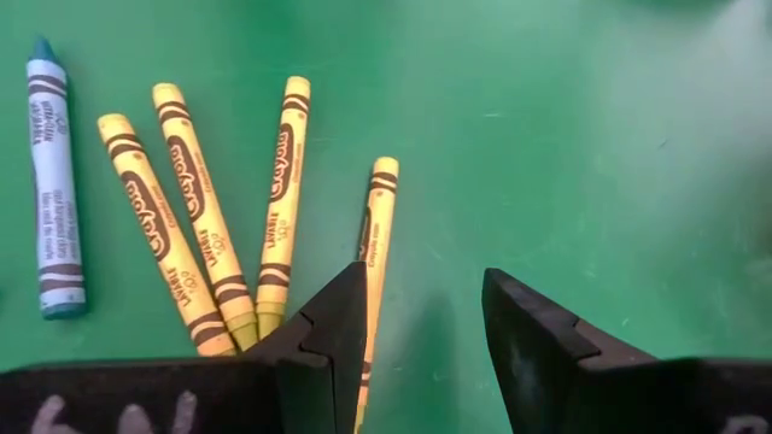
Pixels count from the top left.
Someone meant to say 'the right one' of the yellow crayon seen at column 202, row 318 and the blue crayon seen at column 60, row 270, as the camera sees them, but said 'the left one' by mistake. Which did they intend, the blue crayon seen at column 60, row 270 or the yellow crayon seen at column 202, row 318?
the yellow crayon
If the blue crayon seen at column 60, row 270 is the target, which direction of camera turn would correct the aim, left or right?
left
